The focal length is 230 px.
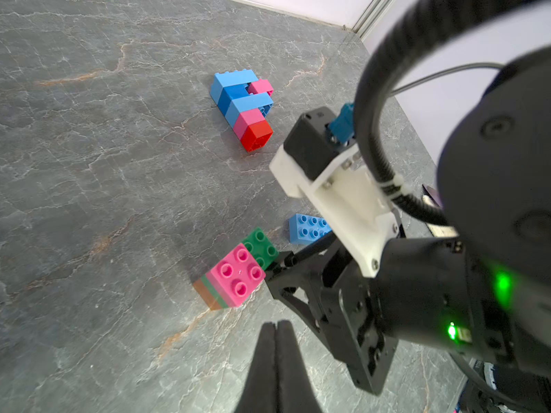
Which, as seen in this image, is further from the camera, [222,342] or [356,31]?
[356,31]

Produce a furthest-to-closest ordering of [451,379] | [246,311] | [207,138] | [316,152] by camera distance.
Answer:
1. [451,379]
2. [207,138]
3. [246,311]
4. [316,152]

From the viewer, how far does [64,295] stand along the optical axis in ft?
0.590

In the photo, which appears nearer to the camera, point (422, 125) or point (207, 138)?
point (207, 138)

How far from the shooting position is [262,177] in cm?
31.4

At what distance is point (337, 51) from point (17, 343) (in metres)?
0.684

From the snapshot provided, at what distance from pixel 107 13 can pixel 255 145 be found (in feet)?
0.802

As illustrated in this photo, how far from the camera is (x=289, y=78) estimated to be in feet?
1.402

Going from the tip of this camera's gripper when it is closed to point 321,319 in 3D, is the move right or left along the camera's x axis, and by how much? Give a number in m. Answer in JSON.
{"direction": "right", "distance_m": 0.029}

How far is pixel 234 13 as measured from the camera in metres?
0.419

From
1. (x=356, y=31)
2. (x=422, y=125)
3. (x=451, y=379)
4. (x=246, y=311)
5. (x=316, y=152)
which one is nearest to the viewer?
(x=316, y=152)

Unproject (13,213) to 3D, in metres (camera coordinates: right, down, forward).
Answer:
(-0.211, 0.005, 0.182)

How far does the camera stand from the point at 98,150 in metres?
0.228

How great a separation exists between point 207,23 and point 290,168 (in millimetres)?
367

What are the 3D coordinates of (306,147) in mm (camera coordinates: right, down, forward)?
(17, -32, 133)

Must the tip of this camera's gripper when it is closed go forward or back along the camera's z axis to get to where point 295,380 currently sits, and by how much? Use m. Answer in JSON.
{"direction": "back", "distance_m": 0.032}

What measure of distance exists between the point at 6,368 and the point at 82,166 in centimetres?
15.2

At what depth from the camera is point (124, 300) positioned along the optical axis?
0.197m

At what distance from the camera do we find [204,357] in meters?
0.210

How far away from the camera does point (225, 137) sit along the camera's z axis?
0.309m

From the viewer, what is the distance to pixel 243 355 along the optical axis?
226 mm

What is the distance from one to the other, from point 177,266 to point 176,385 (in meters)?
0.093

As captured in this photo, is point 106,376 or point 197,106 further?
point 197,106

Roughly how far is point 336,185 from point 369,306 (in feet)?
0.227

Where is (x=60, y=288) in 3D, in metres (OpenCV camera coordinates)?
(-0.170, 0.060, 0.180)

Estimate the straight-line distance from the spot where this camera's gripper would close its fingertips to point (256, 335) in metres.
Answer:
0.161

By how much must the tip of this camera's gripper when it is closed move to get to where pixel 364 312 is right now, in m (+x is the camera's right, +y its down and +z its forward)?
(0.052, 0.007, 0.037)
